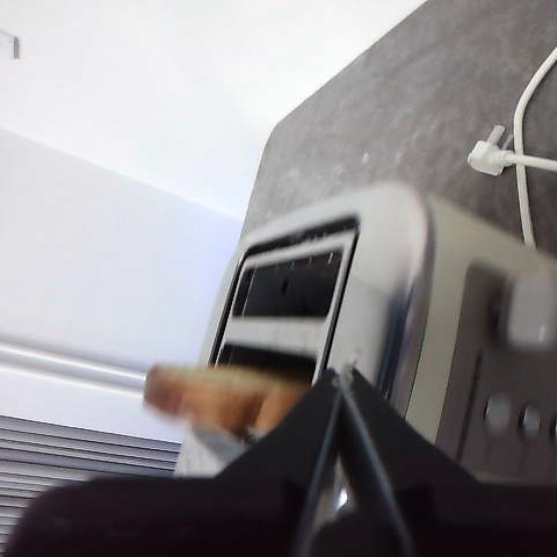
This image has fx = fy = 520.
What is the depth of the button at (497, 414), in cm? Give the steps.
Actual size ≈ 1.7 cm
Endpoints: (497, 393), (497, 433)
Size in the image = 433 − 393 = 40 px
Distance from the camera = focal length × actual size / size in the image = 520 × 1.7 / 40 = 22.1 cm
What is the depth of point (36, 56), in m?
1.001
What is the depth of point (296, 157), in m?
0.921
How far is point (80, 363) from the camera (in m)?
1.426
